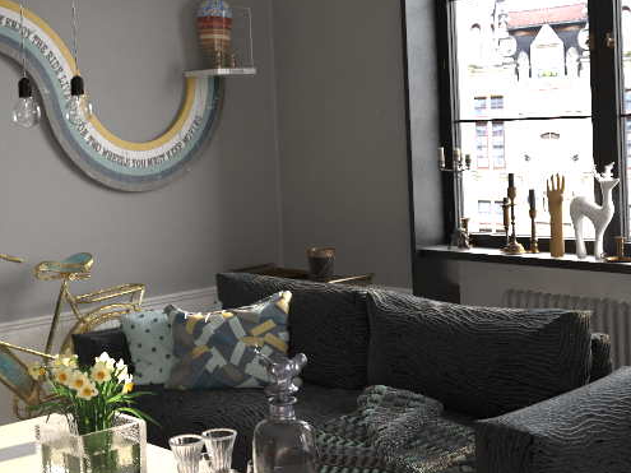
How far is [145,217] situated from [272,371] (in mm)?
2980

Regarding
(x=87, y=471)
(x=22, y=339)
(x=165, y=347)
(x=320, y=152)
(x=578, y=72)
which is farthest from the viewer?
(x=578, y=72)

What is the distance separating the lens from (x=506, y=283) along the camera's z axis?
18.1ft

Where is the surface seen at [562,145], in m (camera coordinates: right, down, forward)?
(8.72, -3.25, 40.99)

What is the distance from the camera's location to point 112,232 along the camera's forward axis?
5.42 m

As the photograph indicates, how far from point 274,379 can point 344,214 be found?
10.4ft

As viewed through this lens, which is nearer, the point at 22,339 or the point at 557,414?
the point at 557,414

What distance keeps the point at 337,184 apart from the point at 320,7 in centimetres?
92

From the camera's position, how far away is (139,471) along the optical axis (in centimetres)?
299

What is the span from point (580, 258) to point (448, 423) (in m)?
1.55

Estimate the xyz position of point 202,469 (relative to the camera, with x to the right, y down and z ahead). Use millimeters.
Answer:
(-294, 599, 2931)

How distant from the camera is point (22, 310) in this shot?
5086 mm

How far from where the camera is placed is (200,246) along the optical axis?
229 inches

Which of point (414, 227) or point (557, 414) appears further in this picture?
point (414, 227)

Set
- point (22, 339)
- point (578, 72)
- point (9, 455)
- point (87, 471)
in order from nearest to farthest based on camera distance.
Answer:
1. point (87, 471)
2. point (9, 455)
3. point (22, 339)
4. point (578, 72)

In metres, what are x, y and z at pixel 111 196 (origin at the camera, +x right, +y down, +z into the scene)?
(-0.99, -0.19, 5.40)

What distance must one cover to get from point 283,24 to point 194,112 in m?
0.75

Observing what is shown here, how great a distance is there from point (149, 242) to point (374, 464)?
7.78 ft

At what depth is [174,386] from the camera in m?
4.48

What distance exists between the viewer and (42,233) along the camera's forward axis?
16.9 ft

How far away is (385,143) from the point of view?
220 inches

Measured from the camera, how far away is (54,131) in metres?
5.11

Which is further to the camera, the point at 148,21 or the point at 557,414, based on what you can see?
the point at 148,21
